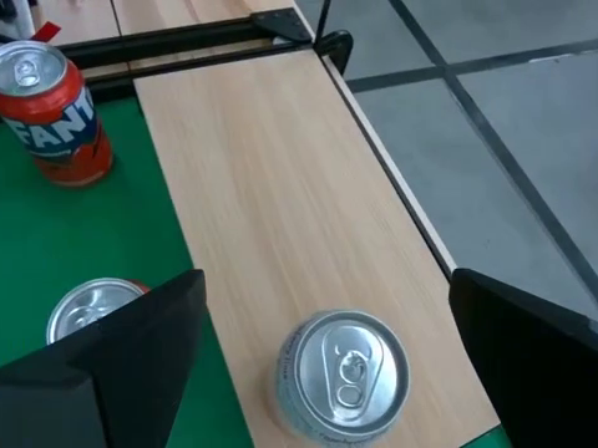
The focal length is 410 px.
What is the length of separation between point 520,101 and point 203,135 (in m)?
1.76

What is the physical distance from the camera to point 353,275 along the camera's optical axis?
334mm

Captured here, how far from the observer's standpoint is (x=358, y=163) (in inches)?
15.17

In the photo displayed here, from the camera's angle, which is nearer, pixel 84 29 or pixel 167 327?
pixel 167 327

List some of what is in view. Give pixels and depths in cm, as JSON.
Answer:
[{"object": "pale wood shelf", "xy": [264, 187], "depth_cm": 35.8}, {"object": "silver-topped can", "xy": [341, 372], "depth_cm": 18.2}]

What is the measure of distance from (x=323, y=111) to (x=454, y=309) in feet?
1.09

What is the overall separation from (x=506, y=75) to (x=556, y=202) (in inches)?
25.65

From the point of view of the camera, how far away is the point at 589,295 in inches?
52.97

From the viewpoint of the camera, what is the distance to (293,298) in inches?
12.53

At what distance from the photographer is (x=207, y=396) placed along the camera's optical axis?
0.32 meters

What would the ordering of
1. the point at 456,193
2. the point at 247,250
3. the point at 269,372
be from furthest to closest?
the point at 456,193 → the point at 247,250 → the point at 269,372

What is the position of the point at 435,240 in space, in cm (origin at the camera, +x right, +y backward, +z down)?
(13.6, -40.3, 1.7)

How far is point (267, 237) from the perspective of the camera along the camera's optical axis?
33.8 cm

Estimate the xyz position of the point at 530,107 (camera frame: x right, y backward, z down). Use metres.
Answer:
(0.991, -1.716, -0.499)

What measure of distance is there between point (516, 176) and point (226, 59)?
4.615 ft

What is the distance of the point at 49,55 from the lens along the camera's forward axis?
0.29 metres

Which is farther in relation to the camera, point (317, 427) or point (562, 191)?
point (562, 191)

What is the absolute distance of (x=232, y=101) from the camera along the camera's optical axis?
1.298 feet
